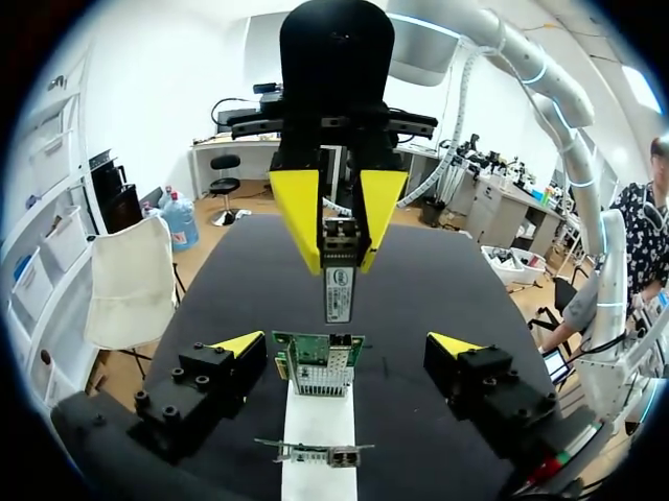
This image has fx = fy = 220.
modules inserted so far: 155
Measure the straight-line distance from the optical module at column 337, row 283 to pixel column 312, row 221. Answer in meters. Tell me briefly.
Looks like 0.040 m.
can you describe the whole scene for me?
it's a fisheye view of a bright lab or workshop, with a dark table in the middle holding small electronic boards on a white strip. a gripper with yellow fingertips holds a small silver module above them, and more yellow-tipped black fingers show near the bottom. around the table there are shelves, chairs, desks, a white robot arm and a person on the right.
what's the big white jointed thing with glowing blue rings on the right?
it's a robot arm.
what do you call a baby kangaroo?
a baby kangaroo is called a joey.
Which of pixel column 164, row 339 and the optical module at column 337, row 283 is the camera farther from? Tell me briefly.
That's pixel column 164, row 339.
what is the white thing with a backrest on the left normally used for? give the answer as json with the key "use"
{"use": "sitting on"}
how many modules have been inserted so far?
155 modules have been inserted so far.
